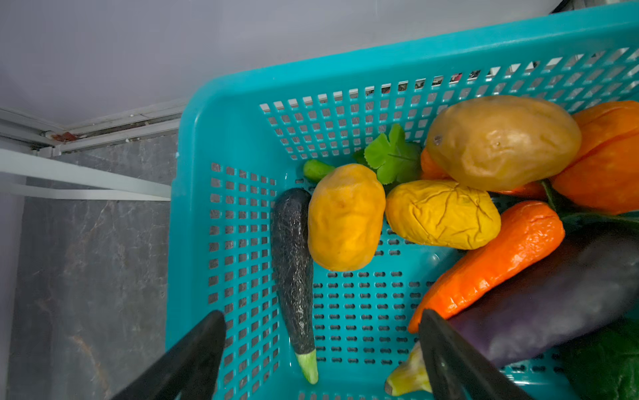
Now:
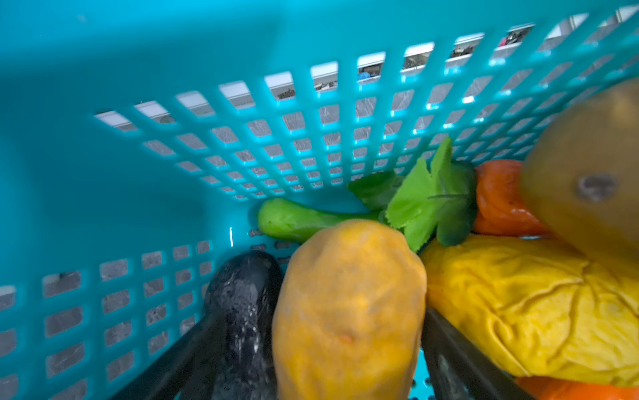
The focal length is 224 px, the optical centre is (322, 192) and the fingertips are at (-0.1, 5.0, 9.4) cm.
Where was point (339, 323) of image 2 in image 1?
[338, 197]
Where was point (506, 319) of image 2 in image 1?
[417, 206]
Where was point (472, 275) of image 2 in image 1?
[406, 190]
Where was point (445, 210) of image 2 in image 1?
[402, 166]
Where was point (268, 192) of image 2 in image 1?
[308, 155]
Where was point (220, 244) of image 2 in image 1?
[280, 183]
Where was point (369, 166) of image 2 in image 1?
[363, 141]
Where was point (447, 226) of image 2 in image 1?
[403, 175]
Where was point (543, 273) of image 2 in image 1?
[437, 186]
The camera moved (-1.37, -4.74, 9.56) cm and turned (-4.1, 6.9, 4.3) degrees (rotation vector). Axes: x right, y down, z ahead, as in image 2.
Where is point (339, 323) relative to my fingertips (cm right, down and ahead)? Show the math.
In image 1: (338, 197)
Lens distortion: small
Without the rotation = (338, 197) rotated by (4.1, -6.9, -4.3) degrees = (311, 181)
Parallax in y = 181 - 323 = -142 px
Pixels from centre = 181 - 192 = -11 px
Depth = (focal length * move down - pixels from centre * move ahead) / parallax = (224 * (-4.74) - (-11) * 9.56) / (-142) = (-1061.76 - (-105.16)) / (-142) = -956.6 / (-142) = 6.7 cm
Right of the camera: about 0.5 cm
Down from the camera: about 3.7 cm
Offset = (right, down, depth) - fingertips = (0.5, 3.7, 6.7) - (-0.1, 5.0, 9.4) = (0.6, -1.3, -2.7) cm
Is that point where the fingertips would close? no
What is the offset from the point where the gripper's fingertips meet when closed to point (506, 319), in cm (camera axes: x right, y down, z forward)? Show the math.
In image 1: (417, 206)
Lens distortion: small
Without the rotation = (417, 206) rotated by (4.1, -6.9, -4.3) degrees = (387, 184)
Parallax in y = 184 - 319 = -135 px
Pixels from centre = 184 - 192 = -8 px
Depth = (focal length * move down - pixels from centre * move ahead) / parallax = (224 * (-4.74) - (-8) * 9.56) / (-135) = (-1061.76 - (-76.48)) / (-135) = -985.28 / (-135) = 7.3 cm
Right of the camera: about 6.0 cm
Down from the camera: about 3.9 cm
Offset = (right, down, depth) - fingertips = (6.0, 3.9, 7.3) - (-0.1, 5.0, 9.4) = (6.1, -1.1, -2.1) cm
Is that point where the fingertips would close? no
